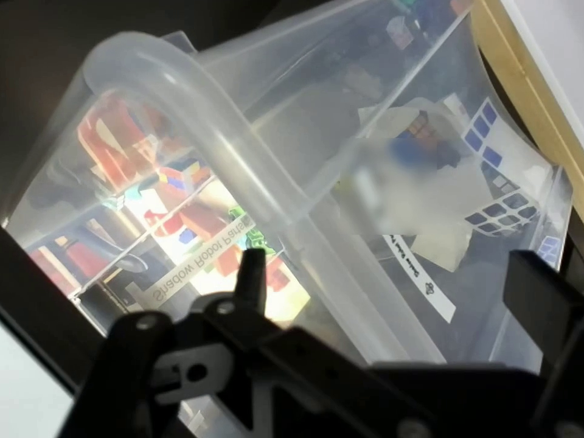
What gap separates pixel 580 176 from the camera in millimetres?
399

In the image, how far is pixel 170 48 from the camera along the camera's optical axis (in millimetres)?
138

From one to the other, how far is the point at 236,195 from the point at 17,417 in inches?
3.80

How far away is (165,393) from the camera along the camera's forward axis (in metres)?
0.111

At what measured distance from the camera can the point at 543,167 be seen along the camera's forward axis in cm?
35.7

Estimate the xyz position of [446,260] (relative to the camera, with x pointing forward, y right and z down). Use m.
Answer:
(0.250, 0.087, 0.023)

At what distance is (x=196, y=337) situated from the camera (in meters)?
0.112

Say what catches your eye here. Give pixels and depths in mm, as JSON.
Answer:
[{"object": "white label", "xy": [426, 282], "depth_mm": 230}, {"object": "printed sheets", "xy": [480, 137], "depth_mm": 337}]

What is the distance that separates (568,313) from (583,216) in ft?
1.161

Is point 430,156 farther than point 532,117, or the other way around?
point 532,117

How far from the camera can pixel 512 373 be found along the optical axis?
9.5cm

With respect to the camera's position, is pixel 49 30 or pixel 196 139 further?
pixel 49 30

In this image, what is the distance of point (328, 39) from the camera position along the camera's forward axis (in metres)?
0.225

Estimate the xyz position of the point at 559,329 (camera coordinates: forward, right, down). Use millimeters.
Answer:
(127, 77, 32)

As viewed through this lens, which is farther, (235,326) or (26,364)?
(26,364)

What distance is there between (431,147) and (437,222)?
0.055 metres

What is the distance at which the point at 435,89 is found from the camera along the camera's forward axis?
30.6 centimetres

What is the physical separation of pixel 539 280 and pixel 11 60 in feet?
0.696
